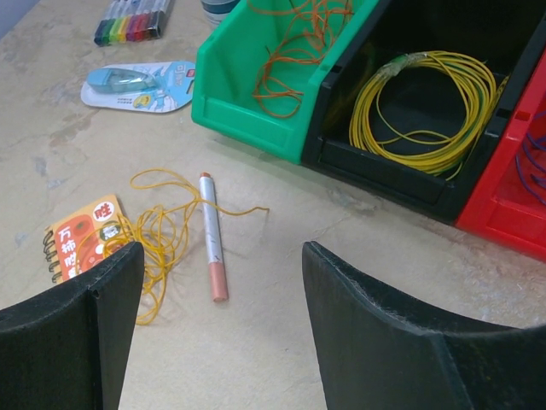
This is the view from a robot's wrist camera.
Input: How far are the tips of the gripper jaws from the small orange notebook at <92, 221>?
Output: 9.8 inches
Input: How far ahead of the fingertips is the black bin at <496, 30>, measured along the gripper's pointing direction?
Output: 8.5 inches
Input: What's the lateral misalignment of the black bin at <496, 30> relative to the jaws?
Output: 8.7 inches right
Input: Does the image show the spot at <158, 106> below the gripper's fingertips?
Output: no
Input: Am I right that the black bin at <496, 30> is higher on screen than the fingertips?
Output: yes
